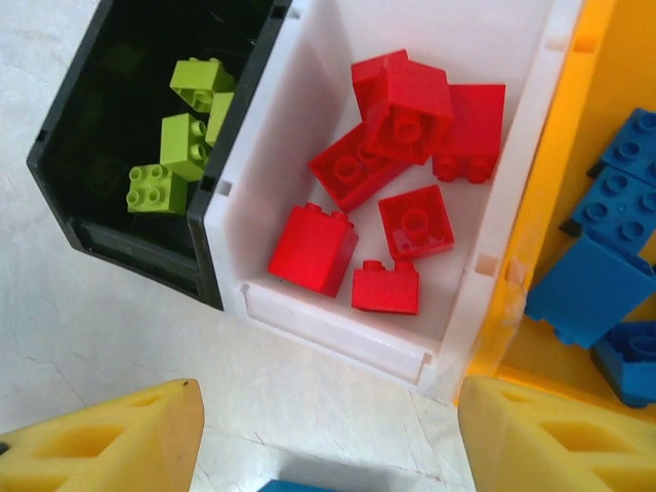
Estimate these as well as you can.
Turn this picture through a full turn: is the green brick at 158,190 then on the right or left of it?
left
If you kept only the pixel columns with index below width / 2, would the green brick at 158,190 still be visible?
yes
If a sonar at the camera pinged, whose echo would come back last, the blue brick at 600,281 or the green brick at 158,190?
the green brick
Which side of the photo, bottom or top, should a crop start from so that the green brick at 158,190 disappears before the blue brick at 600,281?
top
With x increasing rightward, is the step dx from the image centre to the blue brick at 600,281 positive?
yes
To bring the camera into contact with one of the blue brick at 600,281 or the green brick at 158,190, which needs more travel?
the green brick
